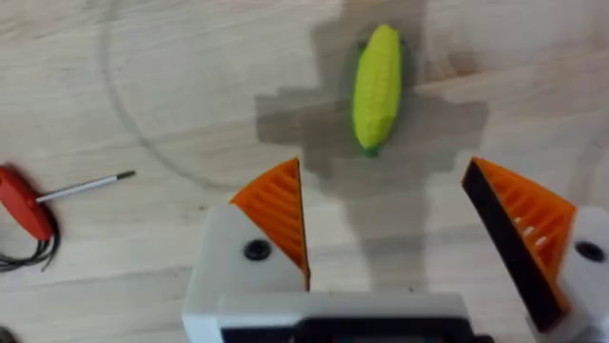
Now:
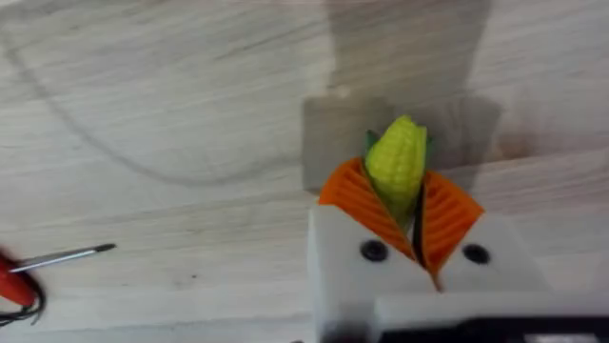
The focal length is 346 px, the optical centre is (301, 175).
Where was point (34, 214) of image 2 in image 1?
[68, 141]
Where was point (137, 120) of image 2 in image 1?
[170, 46]
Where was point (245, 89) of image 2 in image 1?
[257, 17]
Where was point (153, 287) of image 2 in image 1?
[165, 216]
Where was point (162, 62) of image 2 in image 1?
out of view
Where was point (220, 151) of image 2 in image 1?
[235, 73]
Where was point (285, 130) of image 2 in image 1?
[288, 52]
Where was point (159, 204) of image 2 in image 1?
[179, 126]
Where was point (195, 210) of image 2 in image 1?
[210, 131]
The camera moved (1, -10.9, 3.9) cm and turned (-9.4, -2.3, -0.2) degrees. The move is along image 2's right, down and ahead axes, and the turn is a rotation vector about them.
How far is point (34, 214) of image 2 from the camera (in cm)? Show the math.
Match in image 1: (68, 141)
Lens distortion: small
With the camera's turn undone = (68, 141) rotated by (9.4, 2.3, 0.2) degrees = (81, 83)
Disparity in y = 83 − 214 = -131 px
Pixels from centre = 83 − 175 = -92 px
Depth = (focal length × move down − pixels from centre × move ahead) ÷ disparity = (346 × (-10.9) − (-92) × 3.9) ÷ (-131) = (-3771.4 − (-358.8)) ÷ (-131) = -3412.6 ÷ (-131) = 26.1 cm
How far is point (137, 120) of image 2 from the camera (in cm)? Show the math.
Match in image 1: (170, 46)
Lens distortion: small
With the camera's turn undone = (170, 46) rotated by (9.4, 2.3, 0.2) degrees = (177, -21)
Disparity in y = -21 − 120 = -141 px
Pixels from centre = -21 − 175 = -196 px
Depth = (focal length × move down − pixels from centre × move ahead) ÷ disparity = (346 × (-10.9) − (-196) × 3.9) ÷ (-141) = (-3771.4 − (-764.4)) ÷ (-141) = -3007 ÷ (-141) = 21.3 cm
